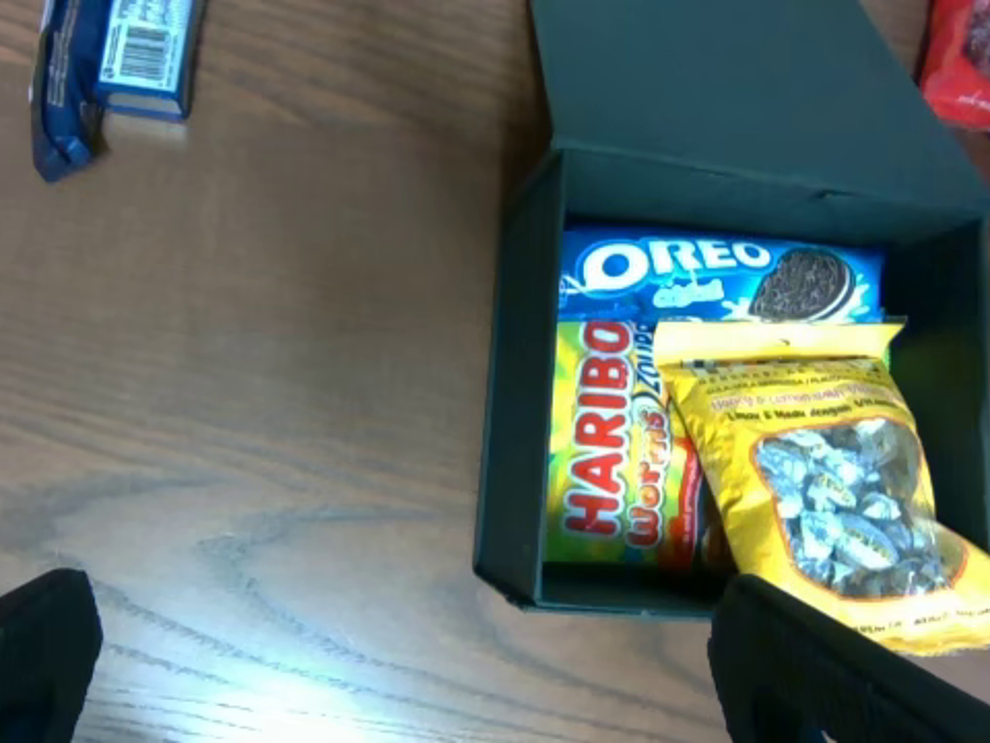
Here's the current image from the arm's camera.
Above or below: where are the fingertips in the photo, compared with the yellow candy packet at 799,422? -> Below
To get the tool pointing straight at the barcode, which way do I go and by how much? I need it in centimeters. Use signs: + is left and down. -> [+11.9, -6.5]
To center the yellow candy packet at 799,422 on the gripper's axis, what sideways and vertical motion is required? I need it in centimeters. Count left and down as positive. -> [-17.5, +7.5]
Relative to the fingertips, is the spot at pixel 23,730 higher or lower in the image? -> Lower
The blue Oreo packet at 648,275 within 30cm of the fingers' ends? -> Yes
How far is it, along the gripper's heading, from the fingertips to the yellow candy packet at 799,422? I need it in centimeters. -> 18.0
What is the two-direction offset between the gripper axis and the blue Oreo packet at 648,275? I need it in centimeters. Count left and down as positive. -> [-11.3, +2.2]
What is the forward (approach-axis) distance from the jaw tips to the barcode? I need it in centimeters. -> 27.0
